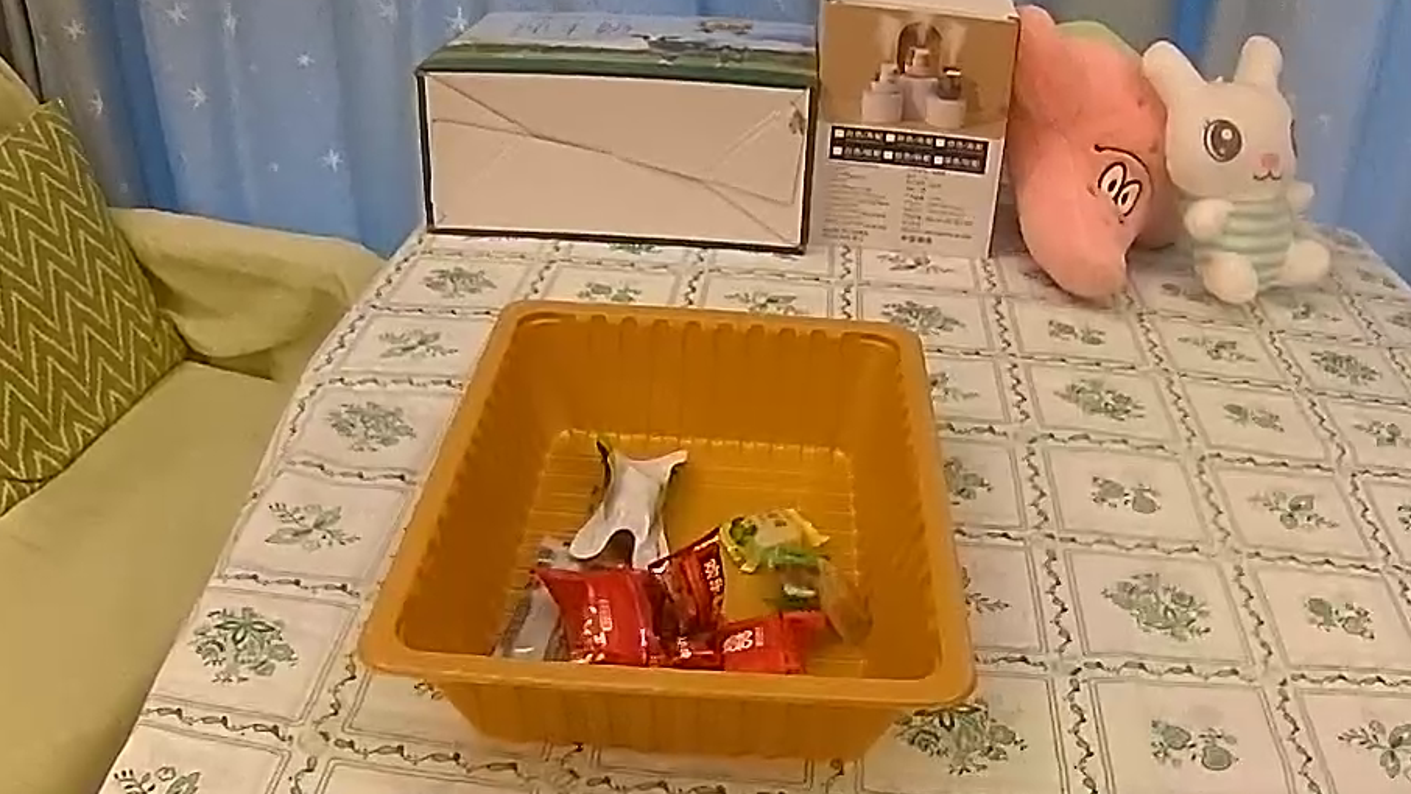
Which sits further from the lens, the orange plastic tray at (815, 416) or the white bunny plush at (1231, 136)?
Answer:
The white bunny plush
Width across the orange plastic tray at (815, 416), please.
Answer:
Around 21.1 cm
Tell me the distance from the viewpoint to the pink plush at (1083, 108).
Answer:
Around 75.2 cm
